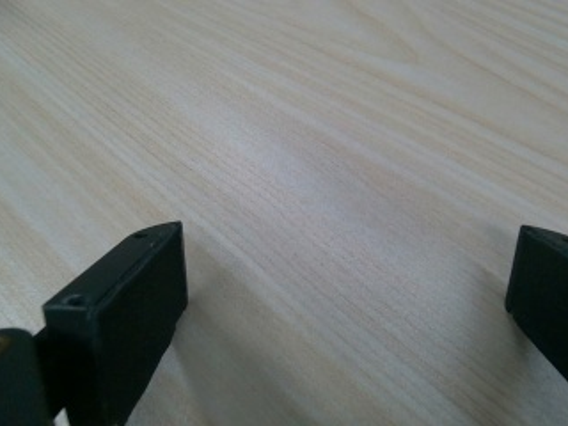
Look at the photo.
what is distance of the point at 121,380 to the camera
0.062 m

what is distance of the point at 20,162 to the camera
0.131 m

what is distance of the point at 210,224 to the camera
0.116 m

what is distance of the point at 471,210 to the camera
0.112 m

